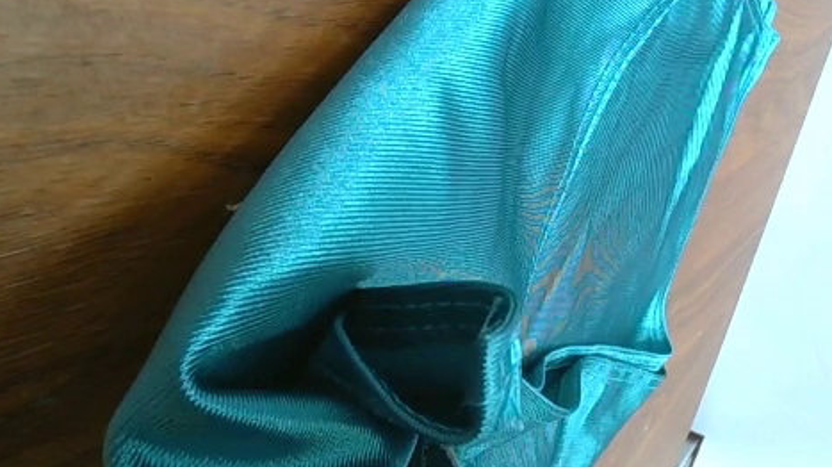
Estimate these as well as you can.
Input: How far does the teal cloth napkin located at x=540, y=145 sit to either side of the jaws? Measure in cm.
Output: right: 3.0 cm
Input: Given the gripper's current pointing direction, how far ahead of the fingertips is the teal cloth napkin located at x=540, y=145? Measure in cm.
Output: 5.7 cm
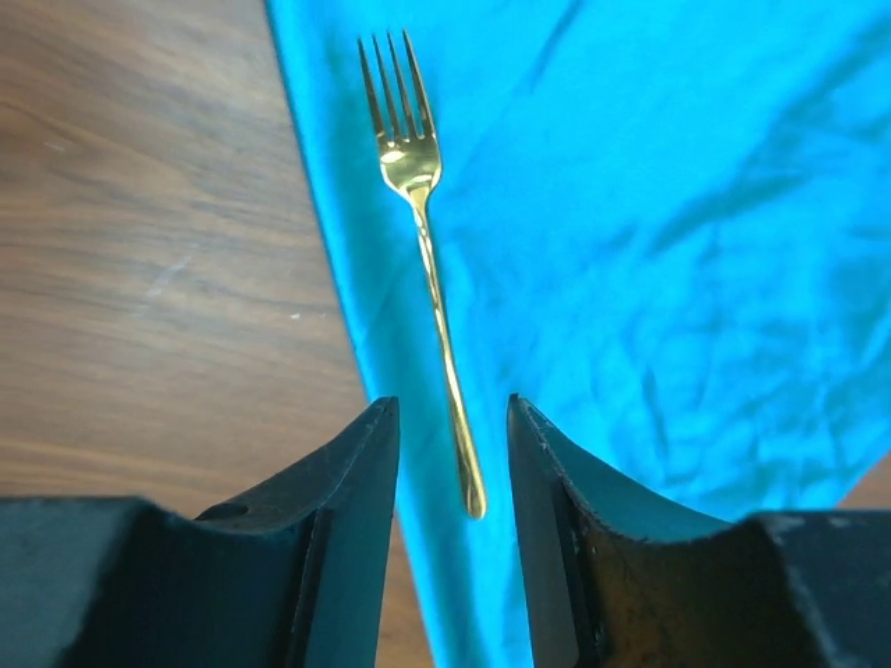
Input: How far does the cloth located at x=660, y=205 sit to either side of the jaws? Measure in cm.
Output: right: 8.6 cm
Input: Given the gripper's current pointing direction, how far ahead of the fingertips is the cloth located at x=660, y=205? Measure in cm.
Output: 10.7 cm
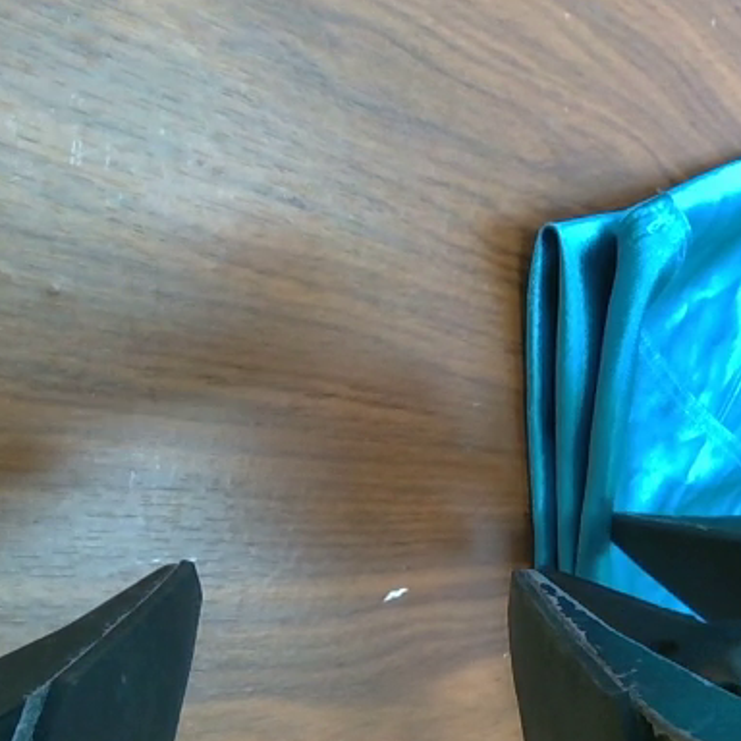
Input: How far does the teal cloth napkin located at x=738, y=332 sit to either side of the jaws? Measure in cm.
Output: right: 15.4 cm
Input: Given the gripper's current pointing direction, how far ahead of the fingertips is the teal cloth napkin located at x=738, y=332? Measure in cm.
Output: 16.7 cm
